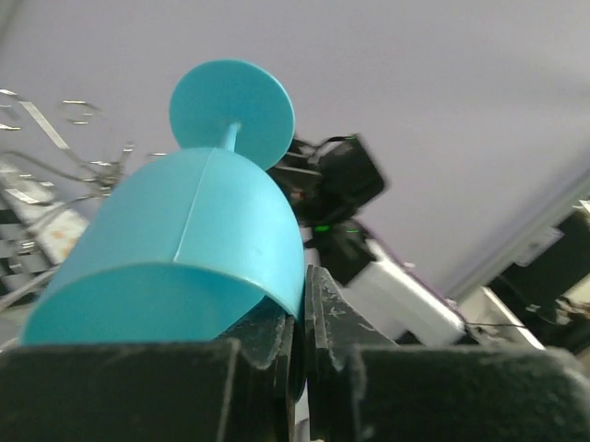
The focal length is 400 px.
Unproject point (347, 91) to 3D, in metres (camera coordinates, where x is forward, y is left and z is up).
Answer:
(0.740, -0.098, 0.242)

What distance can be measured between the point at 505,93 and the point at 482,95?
4.2 cm

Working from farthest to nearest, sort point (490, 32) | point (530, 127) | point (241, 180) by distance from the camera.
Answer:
point (530, 127)
point (490, 32)
point (241, 180)

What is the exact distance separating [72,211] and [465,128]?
80.5 centimetres

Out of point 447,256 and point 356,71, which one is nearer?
point 356,71

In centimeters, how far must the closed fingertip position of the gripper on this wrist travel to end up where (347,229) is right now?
31.6

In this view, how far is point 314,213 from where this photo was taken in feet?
1.478

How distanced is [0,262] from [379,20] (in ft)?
2.385

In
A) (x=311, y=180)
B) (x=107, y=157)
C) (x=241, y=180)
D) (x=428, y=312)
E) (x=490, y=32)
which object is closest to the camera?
(x=241, y=180)

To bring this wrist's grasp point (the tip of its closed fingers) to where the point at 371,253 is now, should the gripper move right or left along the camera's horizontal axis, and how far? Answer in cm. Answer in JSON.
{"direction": "right", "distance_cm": 8.4}

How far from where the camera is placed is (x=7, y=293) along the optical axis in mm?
575

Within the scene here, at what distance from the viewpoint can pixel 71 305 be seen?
0.120 metres

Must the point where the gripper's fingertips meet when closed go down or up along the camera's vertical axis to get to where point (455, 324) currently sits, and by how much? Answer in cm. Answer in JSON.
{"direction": "down", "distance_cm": 11.6}

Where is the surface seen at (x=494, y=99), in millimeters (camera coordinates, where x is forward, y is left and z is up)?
(718, -371, 225)

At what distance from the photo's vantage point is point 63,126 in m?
0.815

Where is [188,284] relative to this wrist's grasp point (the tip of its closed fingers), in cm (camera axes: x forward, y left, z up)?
(0.2, 4.4, -0.4)

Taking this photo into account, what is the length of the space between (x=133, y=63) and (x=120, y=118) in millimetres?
108

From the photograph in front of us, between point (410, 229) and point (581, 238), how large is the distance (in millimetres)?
401

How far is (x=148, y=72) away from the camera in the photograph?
765mm

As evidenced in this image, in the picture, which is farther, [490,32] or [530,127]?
[530,127]

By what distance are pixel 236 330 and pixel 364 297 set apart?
434 mm

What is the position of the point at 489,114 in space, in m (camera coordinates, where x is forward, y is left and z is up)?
(0.728, -0.367, 0.200)

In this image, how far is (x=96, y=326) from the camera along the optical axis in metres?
0.128

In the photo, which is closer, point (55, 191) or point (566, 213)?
point (566, 213)

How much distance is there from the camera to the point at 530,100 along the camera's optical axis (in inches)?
28.08

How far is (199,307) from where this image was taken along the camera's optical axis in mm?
151

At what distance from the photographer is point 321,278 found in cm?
12.5
